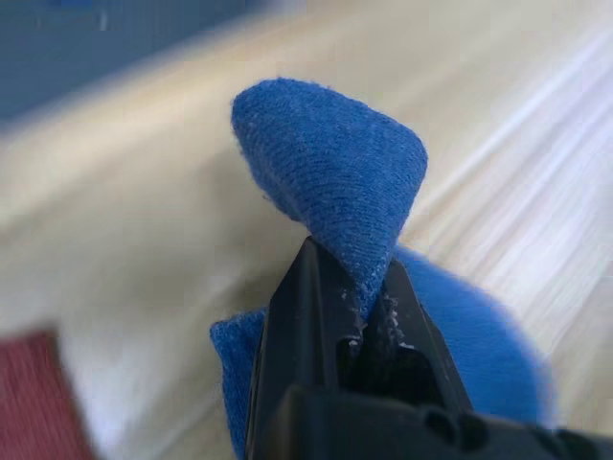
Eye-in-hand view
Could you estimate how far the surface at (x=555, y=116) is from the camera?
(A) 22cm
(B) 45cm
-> A
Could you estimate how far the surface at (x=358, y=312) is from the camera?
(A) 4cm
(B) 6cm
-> B
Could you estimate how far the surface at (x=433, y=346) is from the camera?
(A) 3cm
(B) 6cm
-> B
